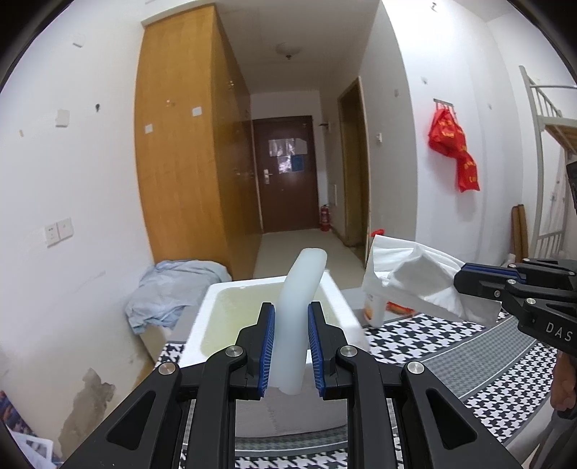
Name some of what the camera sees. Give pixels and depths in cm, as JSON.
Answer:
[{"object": "open white foam box", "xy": [343, 299], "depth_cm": 24.6}]

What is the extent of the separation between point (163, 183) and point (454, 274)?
1462mm

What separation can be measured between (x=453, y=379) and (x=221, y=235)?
4.336ft

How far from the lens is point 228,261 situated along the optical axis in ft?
4.573

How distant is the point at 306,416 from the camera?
0.195m

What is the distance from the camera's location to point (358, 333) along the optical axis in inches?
7.47

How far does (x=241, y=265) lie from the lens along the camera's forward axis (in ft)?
5.670

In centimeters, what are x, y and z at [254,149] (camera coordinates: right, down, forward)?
(-58.1, -166.3, 334.4)

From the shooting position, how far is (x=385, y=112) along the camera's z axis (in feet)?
4.411

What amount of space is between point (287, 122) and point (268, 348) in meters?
3.795

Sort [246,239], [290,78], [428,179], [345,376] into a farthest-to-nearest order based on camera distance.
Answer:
[290,78] > [246,239] > [428,179] > [345,376]

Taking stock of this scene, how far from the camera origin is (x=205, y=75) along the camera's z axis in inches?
38.00

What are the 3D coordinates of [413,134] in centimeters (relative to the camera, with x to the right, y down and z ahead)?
(77.1, -72.7, 109.4)

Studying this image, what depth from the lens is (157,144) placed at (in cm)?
109.2

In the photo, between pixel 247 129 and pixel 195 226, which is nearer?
pixel 195 226

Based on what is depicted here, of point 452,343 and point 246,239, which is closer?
point 452,343

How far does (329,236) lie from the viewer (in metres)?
3.355

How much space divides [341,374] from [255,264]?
2.530 m
